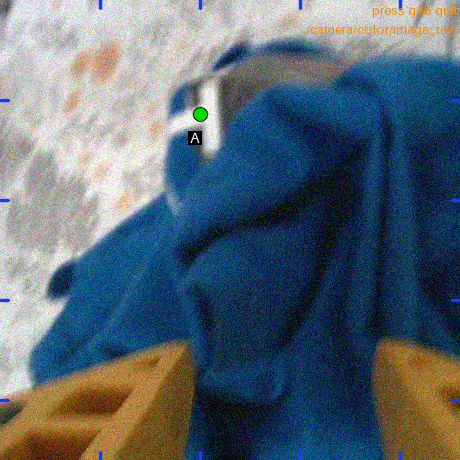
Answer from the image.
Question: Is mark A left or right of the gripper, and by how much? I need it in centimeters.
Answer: Maybe 3.3 centimetres left.

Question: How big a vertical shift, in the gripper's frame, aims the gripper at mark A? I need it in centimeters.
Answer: Estimate: 3.9 centimetres up.

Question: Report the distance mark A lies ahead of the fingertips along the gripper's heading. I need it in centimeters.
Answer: About 9.4 centimetres, forward only.

